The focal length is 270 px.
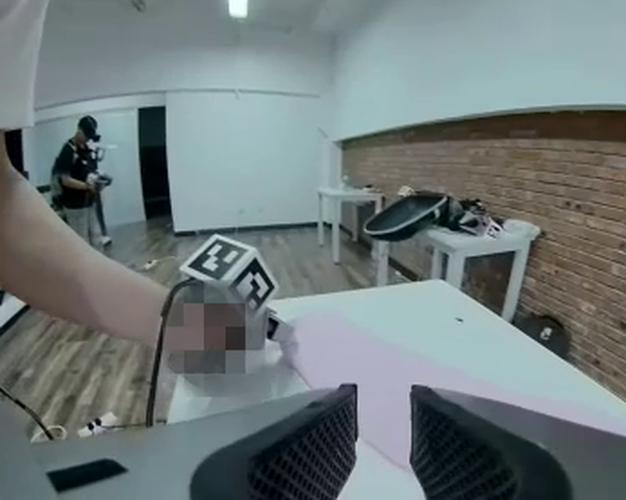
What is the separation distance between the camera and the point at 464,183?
5.400 ft

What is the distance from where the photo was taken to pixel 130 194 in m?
4.733

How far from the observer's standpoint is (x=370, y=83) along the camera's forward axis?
2662mm

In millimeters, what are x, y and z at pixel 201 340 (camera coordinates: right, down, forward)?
(-116, 90, 273)

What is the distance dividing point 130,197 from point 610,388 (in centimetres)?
637.4

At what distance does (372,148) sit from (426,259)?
1.564 metres

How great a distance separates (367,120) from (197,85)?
2.562m

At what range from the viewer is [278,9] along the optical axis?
3136 mm

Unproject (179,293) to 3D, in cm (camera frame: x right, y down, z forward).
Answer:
(-13.0, 4.1, 26.3)

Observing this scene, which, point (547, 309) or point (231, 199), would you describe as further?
point (231, 199)

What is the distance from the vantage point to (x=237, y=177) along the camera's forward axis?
414.2 centimetres

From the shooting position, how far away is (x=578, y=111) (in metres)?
0.808

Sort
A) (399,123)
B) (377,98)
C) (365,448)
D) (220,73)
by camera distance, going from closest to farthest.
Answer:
(365,448), (399,123), (377,98), (220,73)

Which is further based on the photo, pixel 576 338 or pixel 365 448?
pixel 576 338

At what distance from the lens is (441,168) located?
6.167 ft

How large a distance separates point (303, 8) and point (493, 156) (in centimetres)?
342.2

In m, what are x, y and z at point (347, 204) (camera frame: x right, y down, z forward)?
(0.484, -0.658, 3.941)

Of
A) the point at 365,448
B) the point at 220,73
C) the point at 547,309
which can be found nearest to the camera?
the point at 365,448

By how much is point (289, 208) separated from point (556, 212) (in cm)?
381.3

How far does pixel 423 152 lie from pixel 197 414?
2.305 metres

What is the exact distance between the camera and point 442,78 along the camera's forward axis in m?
1.563

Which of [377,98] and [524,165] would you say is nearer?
[524,165]

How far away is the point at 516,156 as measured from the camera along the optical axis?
47.42 inches
